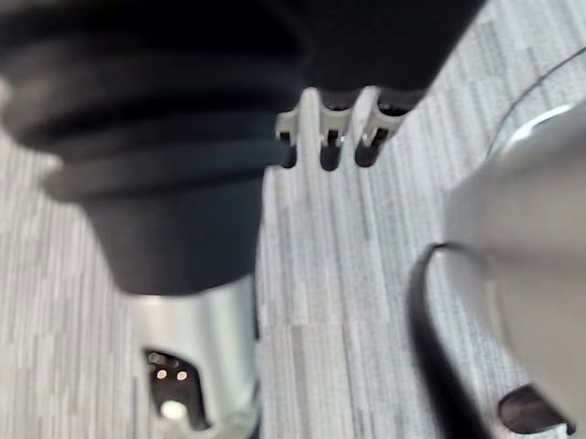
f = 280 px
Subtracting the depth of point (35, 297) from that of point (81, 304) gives -179mm.
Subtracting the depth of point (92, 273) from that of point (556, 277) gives -944mm.
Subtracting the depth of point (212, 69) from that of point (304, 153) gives 707mm.
